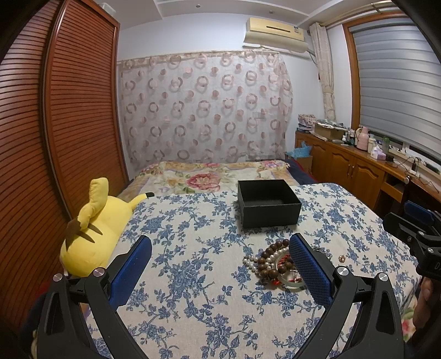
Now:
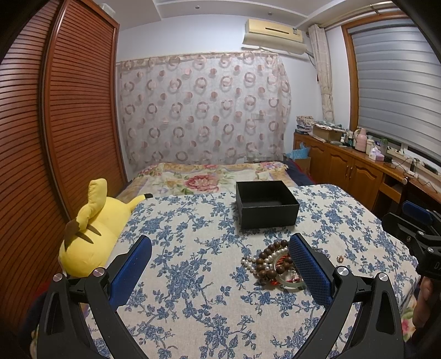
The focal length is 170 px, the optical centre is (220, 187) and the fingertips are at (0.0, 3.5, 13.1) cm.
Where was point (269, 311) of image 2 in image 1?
[271, 311]
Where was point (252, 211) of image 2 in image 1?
[254, 210]
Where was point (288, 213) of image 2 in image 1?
[290, 212]
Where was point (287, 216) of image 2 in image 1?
[289, 215]
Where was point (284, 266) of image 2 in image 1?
[285, 266]
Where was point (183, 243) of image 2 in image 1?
[185, 242]
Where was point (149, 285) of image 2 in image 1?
[151, 284]
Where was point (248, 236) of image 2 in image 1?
[249, 235]
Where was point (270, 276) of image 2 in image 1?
[272, 276]
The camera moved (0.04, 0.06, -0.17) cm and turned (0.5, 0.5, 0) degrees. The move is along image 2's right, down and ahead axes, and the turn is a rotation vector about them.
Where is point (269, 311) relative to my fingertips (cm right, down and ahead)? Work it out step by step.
Match in image 1: (271, 311)
Lens distortion: too large to triangulate
Estimated depth ≈ 18.7 cm
Right of the camera ≈ 7.0 cm
Down from the camera ≈ 17.5 cm
From the fingertips = (right, down, depth) - fingertips = (7.0, 17.5, 18.7) - (0.0, 3.5, 13.1) = (7.0, 14.0, 5.6) cm
If I closed now, would that point be between the fingertips? no
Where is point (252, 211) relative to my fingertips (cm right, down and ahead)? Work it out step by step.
Match in image 1: (254, 210)
Lens distortion: small
Corrected for the turn = (254, 210) rotated by (-0.5, -0.5, 0) degrees = (253, 211)
Disparity in x = 253 - 252 = 1 px, too small to triangulate
Estimated depth ≈ 33.7 cm
Right of the camera ≈ 6.5 cm
Down from the camera ≈ 4.7 cm
From the fingertips = (right, down, depth) - fingertips = (6.5, 4.7, 33.7) - (0.0, 3.5, 13.1) = (6.5, 1.2, 20.6) cm
If I closed now, would that point be between the fingertips? no
